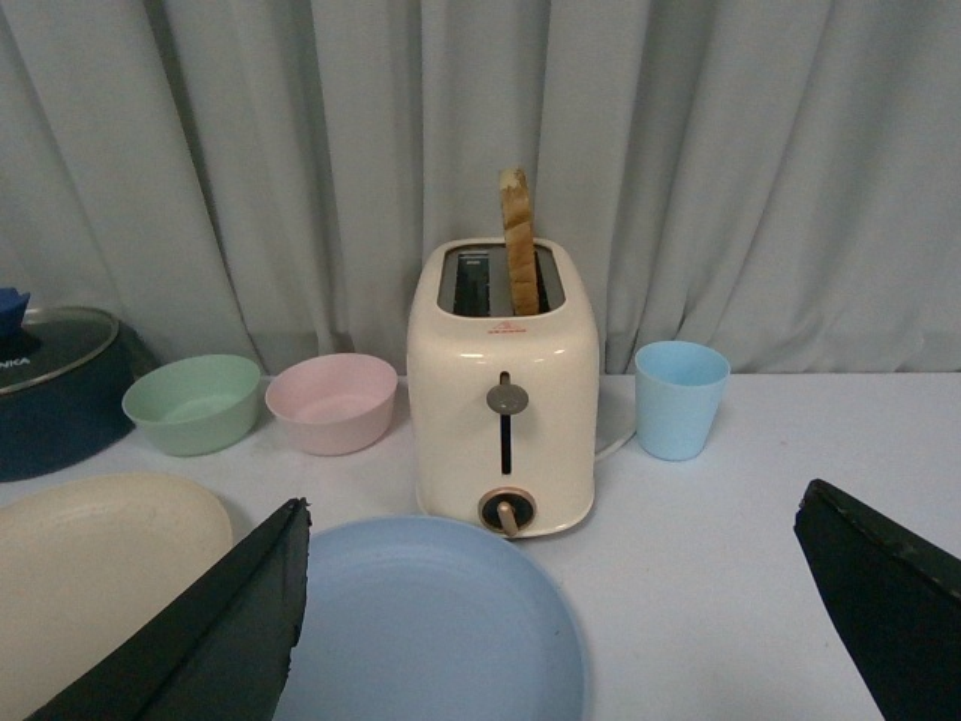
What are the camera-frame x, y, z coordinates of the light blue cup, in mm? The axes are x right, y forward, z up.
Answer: 144, 475, -19
